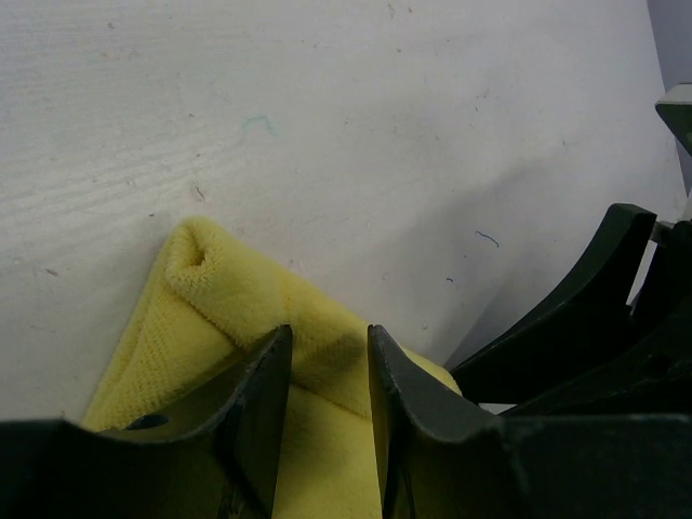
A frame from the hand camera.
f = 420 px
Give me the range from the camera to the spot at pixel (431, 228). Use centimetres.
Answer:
22 centimetres
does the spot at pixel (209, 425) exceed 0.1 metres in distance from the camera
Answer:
no
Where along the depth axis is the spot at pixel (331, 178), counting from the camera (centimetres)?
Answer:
18 centimetres
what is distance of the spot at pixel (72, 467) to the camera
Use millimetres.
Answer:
35 millimetres
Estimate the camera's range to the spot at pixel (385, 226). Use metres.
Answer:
0.20 metres
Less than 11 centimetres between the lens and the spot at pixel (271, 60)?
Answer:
no
